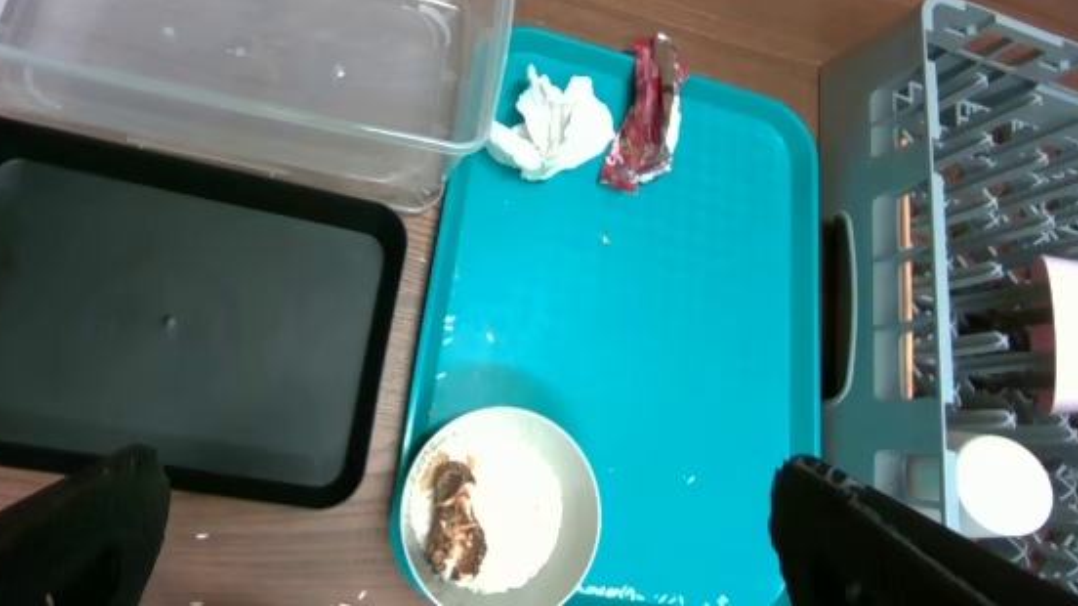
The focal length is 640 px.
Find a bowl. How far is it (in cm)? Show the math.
Position in the image: (495, 423)
Edges: (401, 506), (598, 506)
Apparent span = 598 - 401 = 197 px
Physical span ≈ 12.3 cm
Distance = focal length × physical span / apparent span = 640 × 12.3 / 197 = 40.0 cm
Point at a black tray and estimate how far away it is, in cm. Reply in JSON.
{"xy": [133, 296], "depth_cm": 39.1}
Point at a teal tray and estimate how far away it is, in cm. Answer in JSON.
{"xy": [620, 319], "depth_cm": 46.5}
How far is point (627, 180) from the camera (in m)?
0.483
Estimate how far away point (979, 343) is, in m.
0.456
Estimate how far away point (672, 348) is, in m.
0.469
